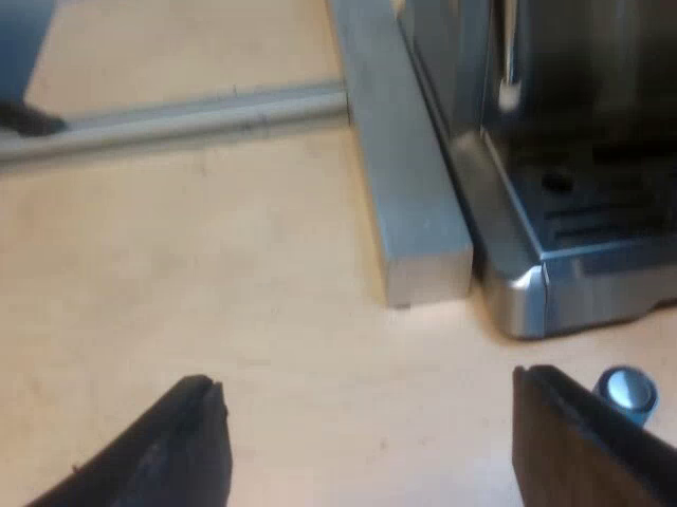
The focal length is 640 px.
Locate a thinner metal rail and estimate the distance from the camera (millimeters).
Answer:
(169, 117), 500 millimeters

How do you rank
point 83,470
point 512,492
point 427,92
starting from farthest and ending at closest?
1. point 427,92
2. point 512,492
3. point 83,470

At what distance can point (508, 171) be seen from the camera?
39.1cm

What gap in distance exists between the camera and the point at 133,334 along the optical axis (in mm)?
403

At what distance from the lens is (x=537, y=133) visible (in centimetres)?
41.0

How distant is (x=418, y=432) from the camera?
1.143 ft

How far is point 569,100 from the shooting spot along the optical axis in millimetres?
410

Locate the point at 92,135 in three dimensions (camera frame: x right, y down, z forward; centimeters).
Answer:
(-19.5, -10.3, 49.5)

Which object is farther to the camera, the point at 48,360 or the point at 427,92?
the point at 427,92

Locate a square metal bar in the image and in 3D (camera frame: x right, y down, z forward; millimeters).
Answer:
[407, 181], at (38, -56, 401)

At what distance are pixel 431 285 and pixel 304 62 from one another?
27.4 centimetres

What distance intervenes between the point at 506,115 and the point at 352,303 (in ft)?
0.505

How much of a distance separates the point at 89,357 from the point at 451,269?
22.5 cm

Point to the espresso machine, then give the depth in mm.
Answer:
(550,211), 367 mm

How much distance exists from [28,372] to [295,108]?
26.6cm

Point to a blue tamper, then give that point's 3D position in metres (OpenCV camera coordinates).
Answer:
(626, 389), at (0.133, 0.057, 0.307)

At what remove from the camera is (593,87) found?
40.6 cm

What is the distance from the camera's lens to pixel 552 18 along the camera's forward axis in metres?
0.367

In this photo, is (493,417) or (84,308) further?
(84,308)

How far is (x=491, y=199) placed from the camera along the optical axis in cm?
38.2

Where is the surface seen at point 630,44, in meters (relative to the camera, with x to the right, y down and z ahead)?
(0.171, -0.136, 0.390)
